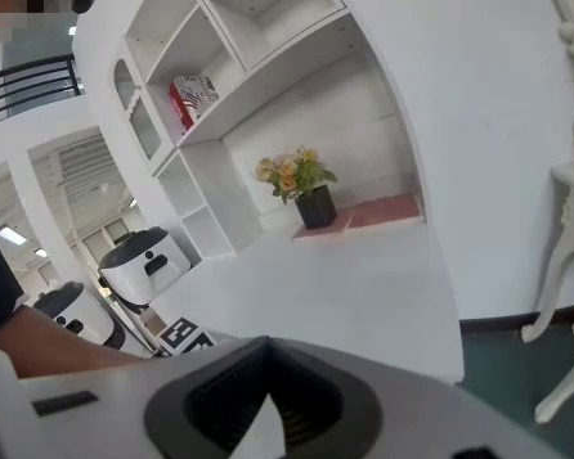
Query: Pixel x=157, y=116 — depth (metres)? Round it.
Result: Around 0.62 m.
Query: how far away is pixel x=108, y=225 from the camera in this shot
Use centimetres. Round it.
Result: 523 cm, roughly.
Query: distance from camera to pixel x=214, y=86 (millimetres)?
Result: About 732 mm from the camera.
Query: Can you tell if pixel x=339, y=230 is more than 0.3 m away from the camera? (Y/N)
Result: Y
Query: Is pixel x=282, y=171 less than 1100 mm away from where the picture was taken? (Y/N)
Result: Y
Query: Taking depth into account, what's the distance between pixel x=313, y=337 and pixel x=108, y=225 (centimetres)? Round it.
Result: About 790 cm apart.
